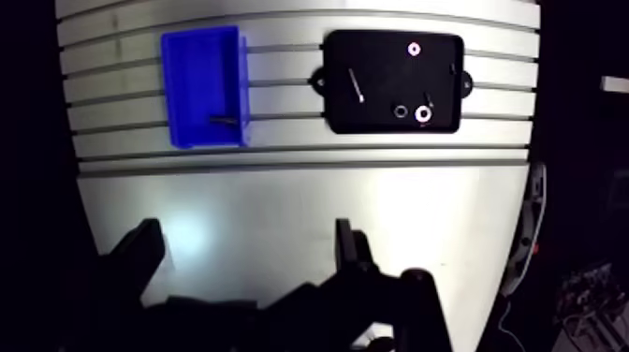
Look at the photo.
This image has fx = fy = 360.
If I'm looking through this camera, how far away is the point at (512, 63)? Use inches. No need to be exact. 19 in
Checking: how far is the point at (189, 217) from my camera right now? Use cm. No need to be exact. 57 cm
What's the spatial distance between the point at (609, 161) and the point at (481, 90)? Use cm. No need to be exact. 177 cm
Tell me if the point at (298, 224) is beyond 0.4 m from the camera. yep
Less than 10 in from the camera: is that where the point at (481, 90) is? nope
